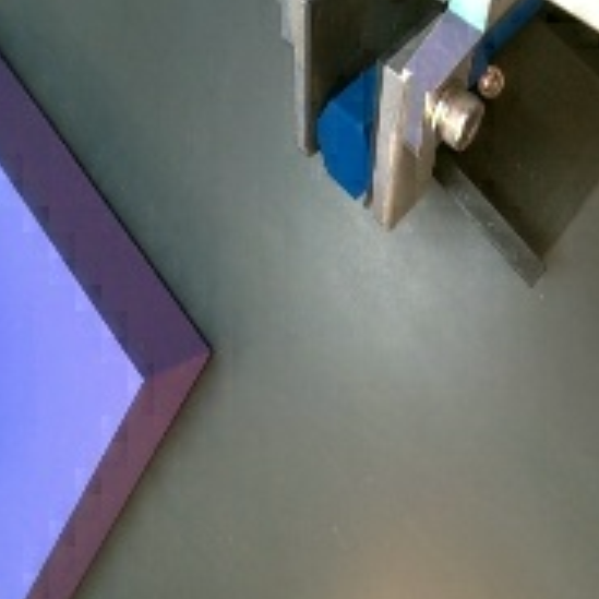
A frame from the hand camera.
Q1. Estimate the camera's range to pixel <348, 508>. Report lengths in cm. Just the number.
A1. 23.8

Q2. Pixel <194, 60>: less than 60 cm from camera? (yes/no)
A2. Yes

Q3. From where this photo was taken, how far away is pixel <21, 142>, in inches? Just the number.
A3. 10.0

